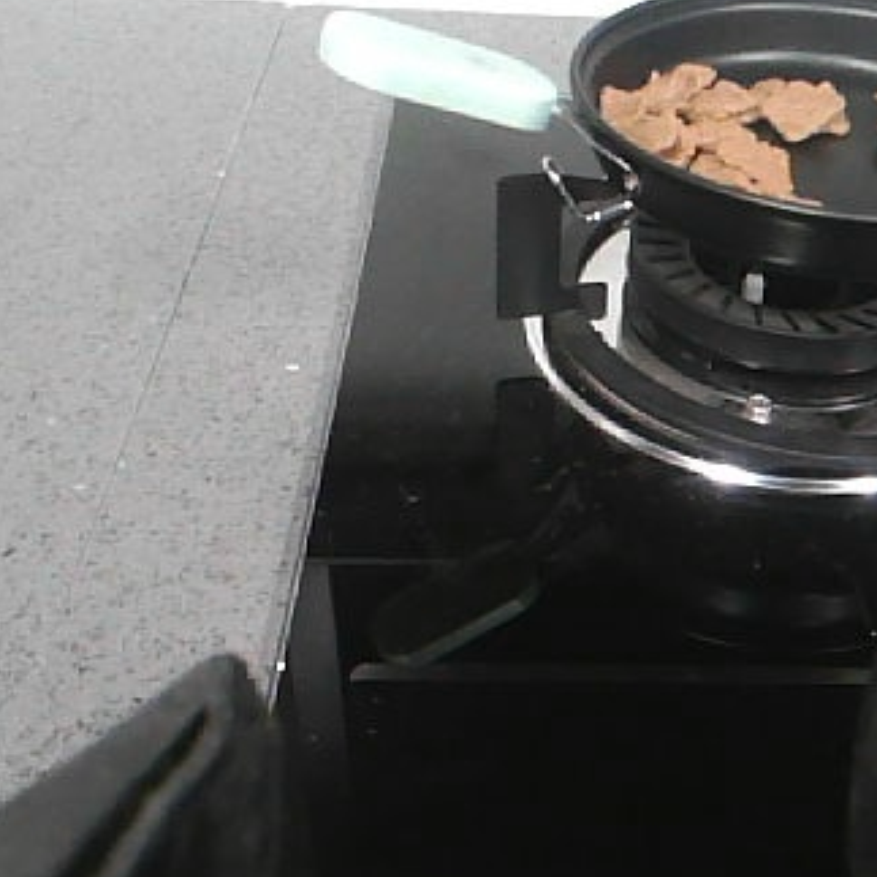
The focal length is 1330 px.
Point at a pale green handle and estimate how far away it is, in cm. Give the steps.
Pixel: (405, 61)
Edge pixels: (322, 37), (554, 106)
Span in pixels = sqrt((554 - 322)^2 + (106 - 37)^2) = 242 px
Real span: about 6.2 cm
Distance = focal length * real span / span in pixels = 1330 * 6.2 / 242 = 34.1 cm
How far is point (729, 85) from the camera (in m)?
0.45
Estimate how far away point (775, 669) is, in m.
0.34
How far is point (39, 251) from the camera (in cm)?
48.4
